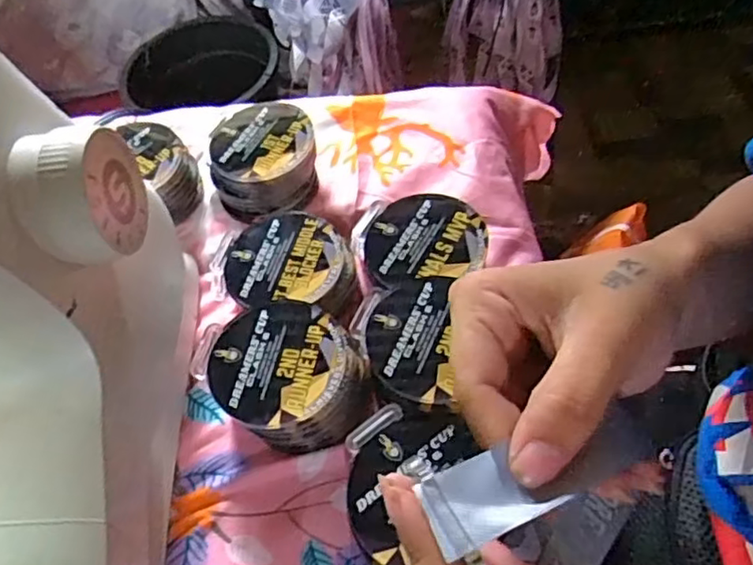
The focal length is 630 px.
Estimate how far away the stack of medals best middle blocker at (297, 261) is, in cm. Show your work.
Edge pixels: (217, 266), (355, 266)
Real size ≈ 8.9 cm
Size in pixels = 355 − 217 = 138 px
Depth = focal length × real size / size in pixels = 630 × 8.9 / 138 = 40.6 cm
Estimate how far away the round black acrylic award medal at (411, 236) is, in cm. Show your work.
Edge pixels: (352, 248), (487, 229)
Real size ≈ 8.4 cm
Size in pixels = √((487 − 352)² + (248 − 229)²) = 136 px
Depth = focal length × real size / size in pixels = 630 × 8.4 / 136 = 38.9 cm
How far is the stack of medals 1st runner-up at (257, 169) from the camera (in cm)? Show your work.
Edge pixels: (252, 104), (252, 220)
Real size ≈ 8.4 cm
Size in pixels = 220 − 104 = 116 px
Depth = focal length × real size / size in pixels = 630 × 8.4 / 116 = 45.6 cm
